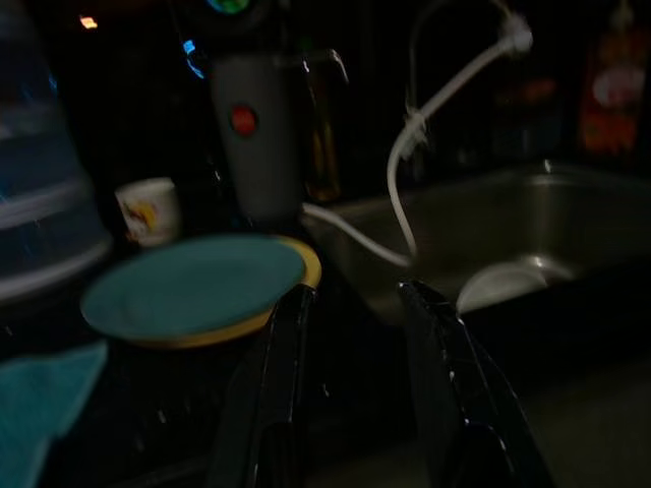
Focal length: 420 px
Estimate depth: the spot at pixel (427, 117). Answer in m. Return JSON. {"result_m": 0.654}
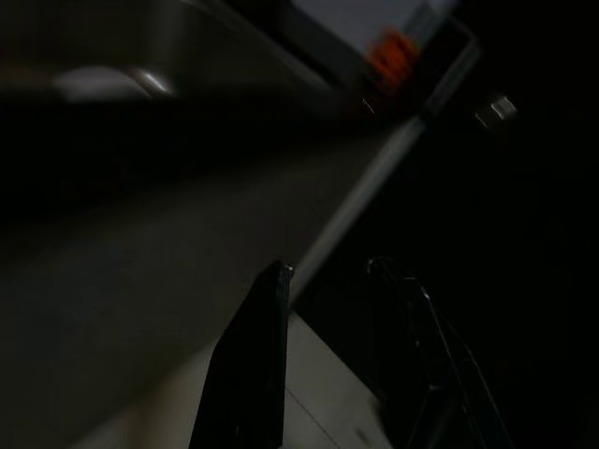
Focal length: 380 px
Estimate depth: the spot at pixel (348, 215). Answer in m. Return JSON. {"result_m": 0.891}
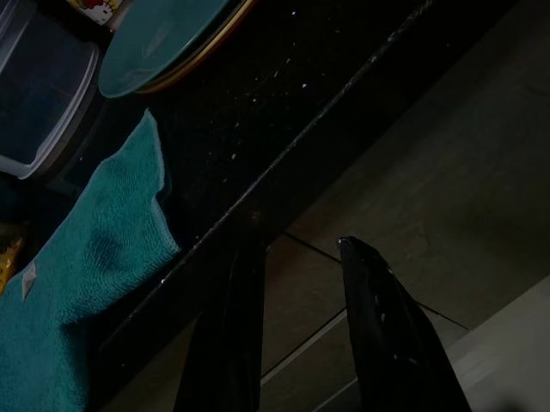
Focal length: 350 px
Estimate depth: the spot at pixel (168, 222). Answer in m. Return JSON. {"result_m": 0.190}
